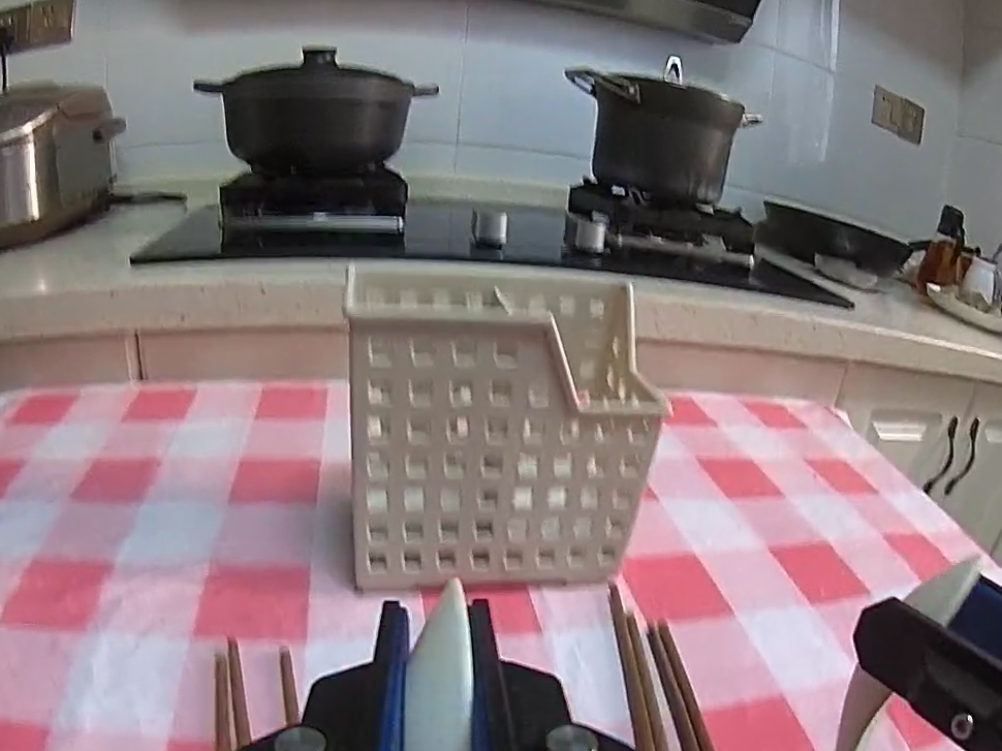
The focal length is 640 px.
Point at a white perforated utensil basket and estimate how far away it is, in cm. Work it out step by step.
Position in the image: (504, 413)
Edge pixels: (352, 427), (663, 416)
Size in pixels = sqrt((663 - 352)^2 + (427 - 416)^2) = 311 px
Real size: about 14.1 cm
Depth = focal length * real size / size in pixels = 640 * 14.1 / 311 = 29.0 cm
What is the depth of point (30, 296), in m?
0.451
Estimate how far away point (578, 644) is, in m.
0.295
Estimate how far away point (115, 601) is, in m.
0.295
